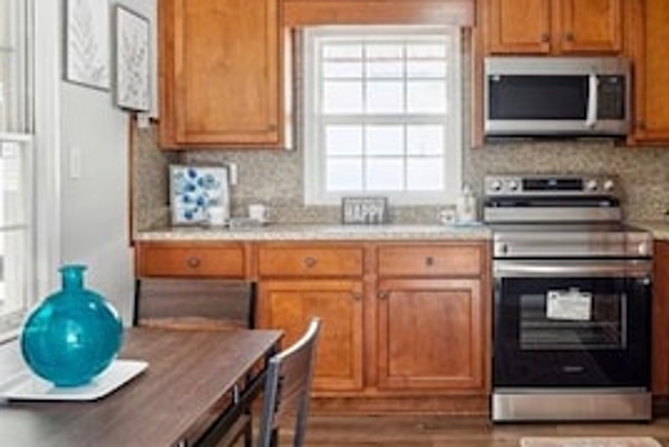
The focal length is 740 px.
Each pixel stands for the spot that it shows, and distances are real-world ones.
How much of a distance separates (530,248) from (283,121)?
144cm

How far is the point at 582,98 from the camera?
3.63m

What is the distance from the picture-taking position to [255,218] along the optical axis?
4.13 meters

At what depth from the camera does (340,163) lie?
4219mm

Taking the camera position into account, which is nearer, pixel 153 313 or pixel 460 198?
pixel 153 313

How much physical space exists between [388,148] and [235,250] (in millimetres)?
1061

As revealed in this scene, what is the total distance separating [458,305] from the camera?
11.6ft

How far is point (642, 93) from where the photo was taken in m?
3.64

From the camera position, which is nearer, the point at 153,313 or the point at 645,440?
the point at 153,313

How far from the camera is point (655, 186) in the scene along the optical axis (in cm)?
391

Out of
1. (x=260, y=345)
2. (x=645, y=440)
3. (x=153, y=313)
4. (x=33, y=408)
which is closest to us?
(x=33, y=408)

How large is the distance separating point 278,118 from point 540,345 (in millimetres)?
1751

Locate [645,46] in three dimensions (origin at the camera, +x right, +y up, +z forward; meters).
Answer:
(1.63, 0.93, 3.63)

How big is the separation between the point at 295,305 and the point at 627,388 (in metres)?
1.63

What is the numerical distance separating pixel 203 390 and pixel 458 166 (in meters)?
2.64

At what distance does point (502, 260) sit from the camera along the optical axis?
3.42 m

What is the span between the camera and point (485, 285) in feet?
11.5

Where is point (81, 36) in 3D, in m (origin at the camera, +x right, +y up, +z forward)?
(-0.97, 0.75, 3.11)

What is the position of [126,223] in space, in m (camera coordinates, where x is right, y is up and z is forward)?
(-0.93, 0.01, 3.63)

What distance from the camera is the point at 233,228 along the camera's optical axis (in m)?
3.91

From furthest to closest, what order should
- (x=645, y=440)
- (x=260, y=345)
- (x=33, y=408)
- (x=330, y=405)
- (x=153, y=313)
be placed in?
(x=330, y=405), (x=645, y=440), (x=153, y=313), (x=260, y=345), (x=33, y=408)

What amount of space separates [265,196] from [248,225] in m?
0.28

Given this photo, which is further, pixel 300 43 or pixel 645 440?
pixel 300 43
